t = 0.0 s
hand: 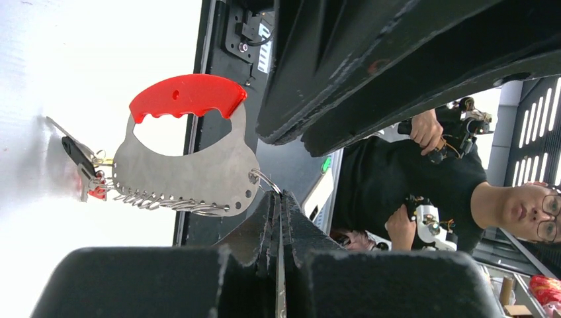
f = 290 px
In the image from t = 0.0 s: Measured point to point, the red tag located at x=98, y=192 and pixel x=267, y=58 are 339 mm apart.
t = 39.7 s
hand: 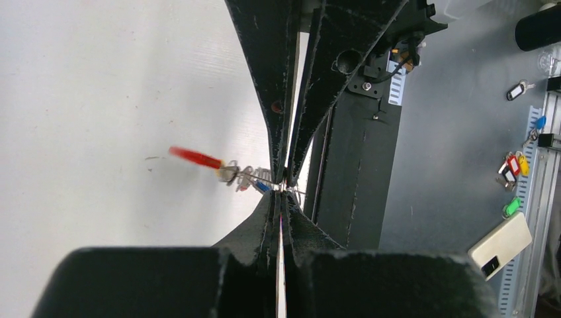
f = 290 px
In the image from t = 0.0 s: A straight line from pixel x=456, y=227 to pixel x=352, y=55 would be 1040 mm long.
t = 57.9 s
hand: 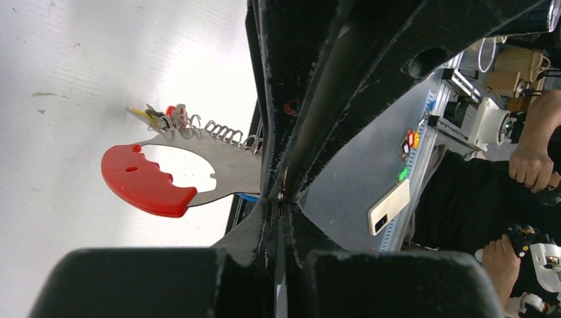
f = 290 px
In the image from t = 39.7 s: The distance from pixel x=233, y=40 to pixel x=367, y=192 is 327 mm.
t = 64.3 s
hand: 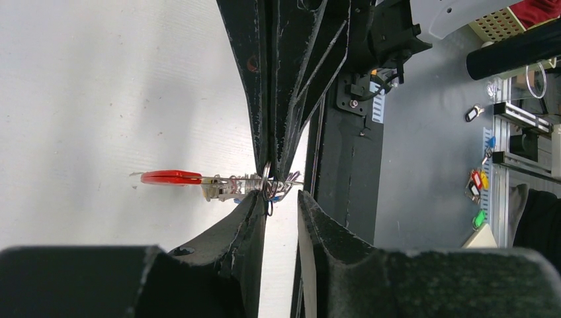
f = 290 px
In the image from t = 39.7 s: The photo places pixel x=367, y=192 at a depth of 498 mm.
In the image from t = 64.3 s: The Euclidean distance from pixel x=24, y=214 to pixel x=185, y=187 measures 162 mm.
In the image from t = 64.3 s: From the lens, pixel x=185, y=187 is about 369 mm away.
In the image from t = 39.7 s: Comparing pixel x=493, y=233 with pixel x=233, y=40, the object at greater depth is pixel x=493, y=233.
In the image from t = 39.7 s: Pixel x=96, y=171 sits 373 mm from the camera.
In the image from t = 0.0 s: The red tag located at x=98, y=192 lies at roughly 274 mm from the camera.
